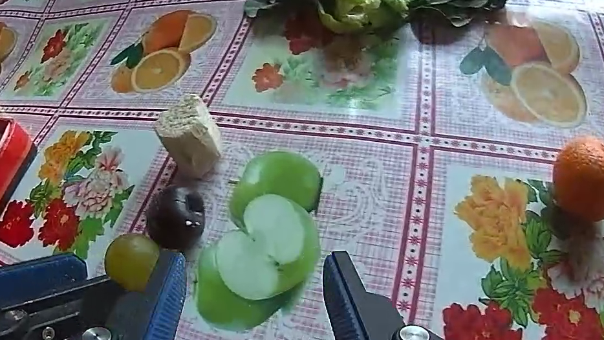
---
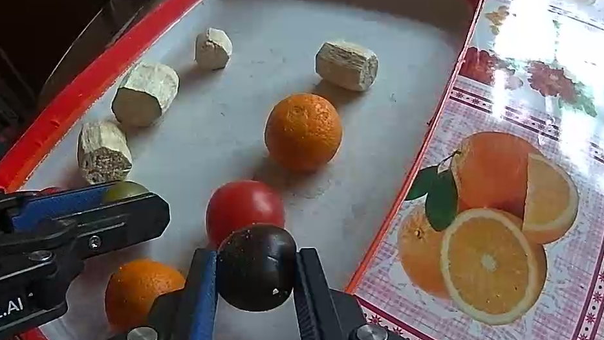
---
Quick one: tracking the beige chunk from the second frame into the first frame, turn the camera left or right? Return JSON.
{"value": "left"}
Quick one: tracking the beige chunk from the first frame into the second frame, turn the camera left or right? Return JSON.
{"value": "right"}
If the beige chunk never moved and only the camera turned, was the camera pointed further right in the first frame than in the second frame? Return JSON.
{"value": "yes"}
